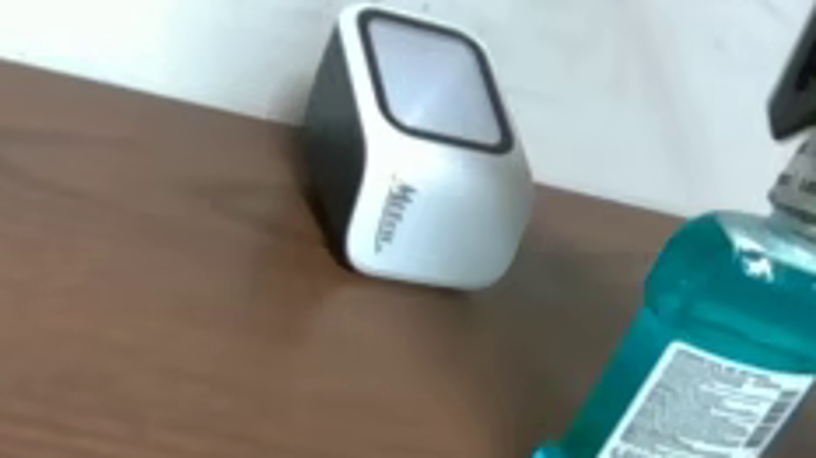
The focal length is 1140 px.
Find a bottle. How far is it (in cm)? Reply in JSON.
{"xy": [761, 295], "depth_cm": 33.3}
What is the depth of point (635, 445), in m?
0.371
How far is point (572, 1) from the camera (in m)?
0.610
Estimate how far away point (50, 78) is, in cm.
55.5
